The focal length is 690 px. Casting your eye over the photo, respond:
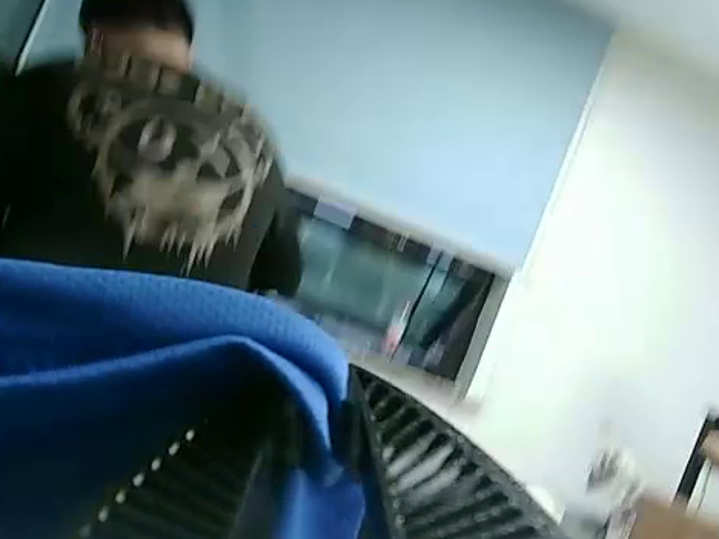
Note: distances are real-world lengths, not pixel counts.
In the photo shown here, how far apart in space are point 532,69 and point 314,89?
721 millimetres

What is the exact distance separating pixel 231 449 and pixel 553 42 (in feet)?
7.785

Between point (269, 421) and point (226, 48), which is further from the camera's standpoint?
point (226, 48)

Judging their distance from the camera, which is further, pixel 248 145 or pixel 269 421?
pixel 248 145

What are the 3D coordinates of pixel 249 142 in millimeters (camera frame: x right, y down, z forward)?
(-151, -176, 959)

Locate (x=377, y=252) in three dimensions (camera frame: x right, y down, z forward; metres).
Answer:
(0.057, -0.055, 2.244)

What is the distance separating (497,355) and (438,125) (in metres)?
0.776

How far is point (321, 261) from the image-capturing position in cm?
221.0

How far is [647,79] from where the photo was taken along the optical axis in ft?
7.807

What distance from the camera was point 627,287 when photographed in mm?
2399

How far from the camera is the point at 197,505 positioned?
3.65 inches

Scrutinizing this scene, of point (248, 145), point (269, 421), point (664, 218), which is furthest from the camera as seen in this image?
point (664, 218)

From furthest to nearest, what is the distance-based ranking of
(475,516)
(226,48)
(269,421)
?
1. (226,48)
2. (269,421)
3. (475,516)

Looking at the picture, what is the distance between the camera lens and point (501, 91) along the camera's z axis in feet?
7.288

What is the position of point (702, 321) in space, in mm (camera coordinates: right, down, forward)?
(1226, 187, 2472)

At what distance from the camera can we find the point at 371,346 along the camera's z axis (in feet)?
7.442

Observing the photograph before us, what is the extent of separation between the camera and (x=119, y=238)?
875 millimetres

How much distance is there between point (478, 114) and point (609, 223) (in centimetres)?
60.5

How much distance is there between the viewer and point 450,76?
2180mm

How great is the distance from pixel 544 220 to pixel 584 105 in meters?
0.398

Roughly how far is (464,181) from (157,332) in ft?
6.991

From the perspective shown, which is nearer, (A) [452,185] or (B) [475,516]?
(B) [475,516]

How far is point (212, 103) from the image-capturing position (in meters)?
0.936
